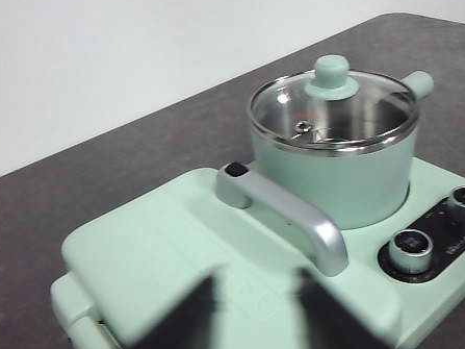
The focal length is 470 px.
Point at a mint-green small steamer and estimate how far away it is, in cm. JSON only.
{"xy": [335, 127], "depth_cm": 43.2}
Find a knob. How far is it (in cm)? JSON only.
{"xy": [411, 246], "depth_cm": 37.7}
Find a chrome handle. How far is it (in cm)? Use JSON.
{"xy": [242, 187], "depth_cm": 38.8}
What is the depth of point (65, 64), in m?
0.672
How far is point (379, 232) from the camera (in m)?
0.418
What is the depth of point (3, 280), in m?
0.499
